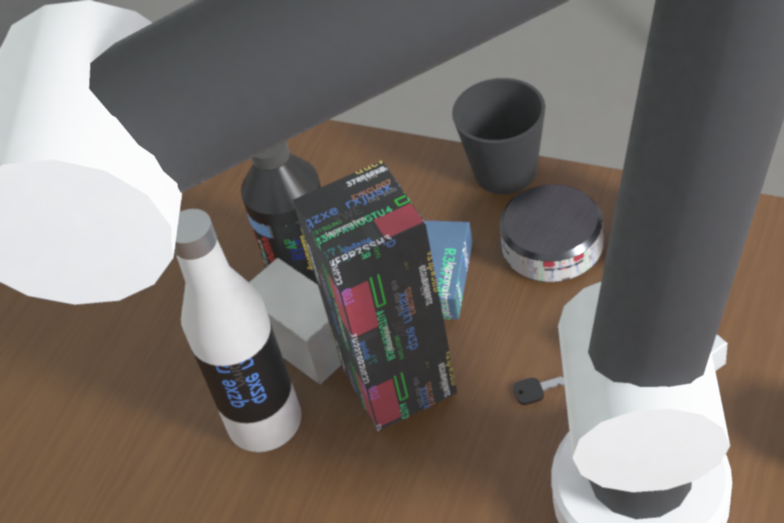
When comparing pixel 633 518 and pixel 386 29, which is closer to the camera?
pixel 386 29

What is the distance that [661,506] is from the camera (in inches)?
35.14

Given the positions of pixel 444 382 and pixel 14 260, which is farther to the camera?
pixel 444 382

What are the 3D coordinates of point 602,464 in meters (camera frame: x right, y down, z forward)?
(0.131, 0.126, 0.822)

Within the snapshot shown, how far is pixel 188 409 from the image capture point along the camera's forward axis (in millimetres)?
1063

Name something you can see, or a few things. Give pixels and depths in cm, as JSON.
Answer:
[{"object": "cup", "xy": [498, 121], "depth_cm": 117.6}, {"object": "can", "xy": [551, 233], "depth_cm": 108.1}]

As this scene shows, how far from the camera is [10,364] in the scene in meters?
1.121

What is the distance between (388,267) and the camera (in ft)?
2.945

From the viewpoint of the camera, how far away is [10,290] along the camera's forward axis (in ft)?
3.856

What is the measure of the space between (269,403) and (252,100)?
1.518 feet

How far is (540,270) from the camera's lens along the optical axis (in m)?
1.080

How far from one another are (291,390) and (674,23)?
0.508 metres

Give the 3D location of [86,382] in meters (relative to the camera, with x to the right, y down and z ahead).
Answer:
(-0.253, 0.100, 1.096)

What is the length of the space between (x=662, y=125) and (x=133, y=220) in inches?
10.12

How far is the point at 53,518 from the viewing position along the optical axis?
1.015 m

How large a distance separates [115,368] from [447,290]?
285 millimetres

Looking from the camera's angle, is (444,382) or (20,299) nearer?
(444,382)

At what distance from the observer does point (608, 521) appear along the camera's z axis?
907mm
